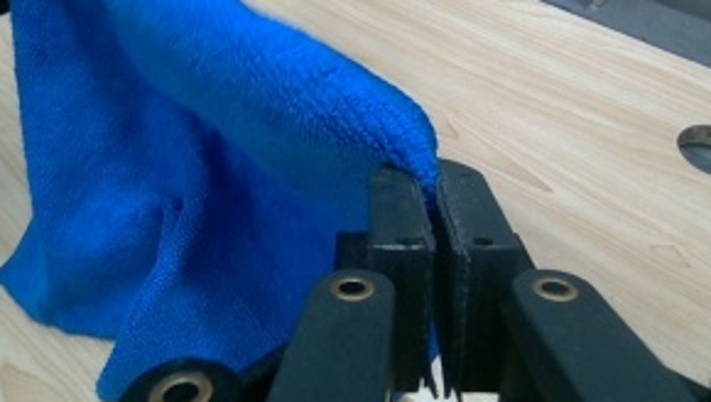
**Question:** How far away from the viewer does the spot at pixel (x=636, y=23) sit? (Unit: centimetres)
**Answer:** Somewhere near 141.3 cm.

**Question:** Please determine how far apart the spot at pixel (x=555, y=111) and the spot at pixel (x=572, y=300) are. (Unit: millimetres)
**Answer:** ~333 mm

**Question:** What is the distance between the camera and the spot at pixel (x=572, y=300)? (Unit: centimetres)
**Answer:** Its depth is about 6.7 cm.

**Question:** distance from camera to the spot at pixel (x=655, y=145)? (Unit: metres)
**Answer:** It's 0.344 m away.

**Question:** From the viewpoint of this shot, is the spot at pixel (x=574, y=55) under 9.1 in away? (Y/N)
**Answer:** N

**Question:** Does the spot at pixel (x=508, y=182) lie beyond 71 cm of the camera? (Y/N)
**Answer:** N

